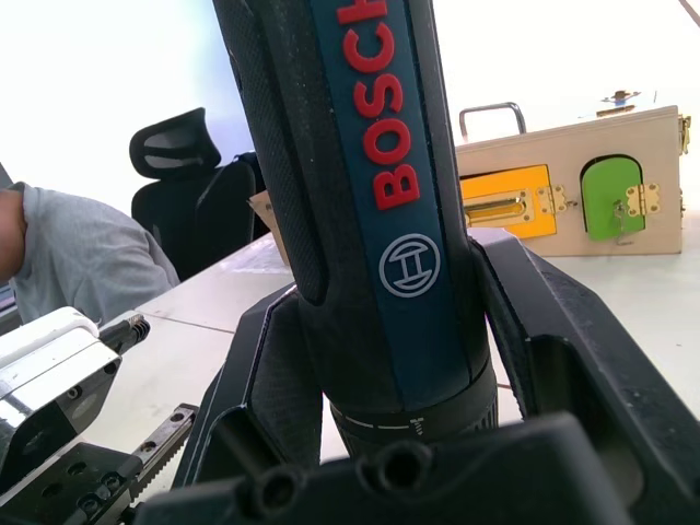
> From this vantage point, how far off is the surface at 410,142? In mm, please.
About 64 mm from the camera.
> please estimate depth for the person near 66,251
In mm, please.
Estimated at 829 mm.
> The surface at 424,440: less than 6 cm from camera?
no
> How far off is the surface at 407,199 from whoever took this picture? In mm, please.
It's roughly 66 mm from the lens.
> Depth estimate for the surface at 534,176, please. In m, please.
Close to 0.351 m.
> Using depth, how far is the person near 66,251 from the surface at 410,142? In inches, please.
Best guess: 37.6 in.
